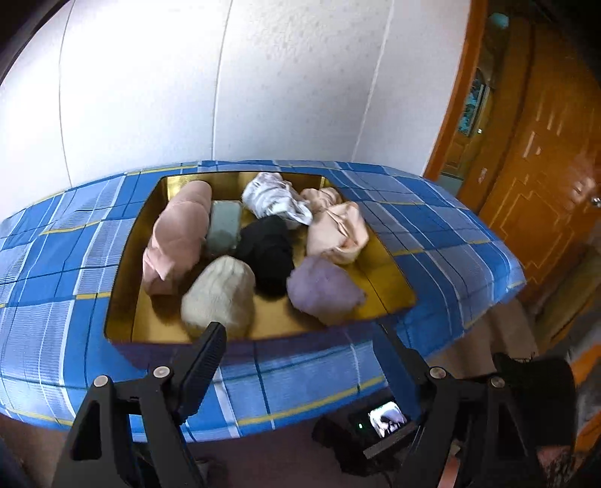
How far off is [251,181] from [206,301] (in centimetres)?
22.4

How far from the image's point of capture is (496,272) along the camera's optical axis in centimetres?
38.2

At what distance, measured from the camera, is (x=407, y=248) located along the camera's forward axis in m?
0.368

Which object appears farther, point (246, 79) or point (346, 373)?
point (246, 79)

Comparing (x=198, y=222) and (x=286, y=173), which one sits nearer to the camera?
(x=198, y=222)

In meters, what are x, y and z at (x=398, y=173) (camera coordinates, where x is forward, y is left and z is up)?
(0.674, -0.330, 0.288)

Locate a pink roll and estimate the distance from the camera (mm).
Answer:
[177, 240], 197 mm

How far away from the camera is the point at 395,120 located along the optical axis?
57.8 centimetres

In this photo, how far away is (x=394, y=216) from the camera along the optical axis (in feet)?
1.449

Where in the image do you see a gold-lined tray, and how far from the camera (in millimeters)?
(387, 277), 243 millimeters

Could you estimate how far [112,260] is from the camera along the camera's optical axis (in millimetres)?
235

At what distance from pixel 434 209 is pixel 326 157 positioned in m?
0.330

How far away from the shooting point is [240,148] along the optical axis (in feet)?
1.633

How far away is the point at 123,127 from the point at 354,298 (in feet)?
1.848

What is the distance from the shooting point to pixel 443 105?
0.577 metres

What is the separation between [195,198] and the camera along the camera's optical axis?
262 millimetres

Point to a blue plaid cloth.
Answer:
(75, 240)

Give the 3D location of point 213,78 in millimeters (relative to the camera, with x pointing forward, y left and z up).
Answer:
(355, 182, 391)

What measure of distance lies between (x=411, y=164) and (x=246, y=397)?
0.858 metres

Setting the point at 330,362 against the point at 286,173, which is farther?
the point at 286,173
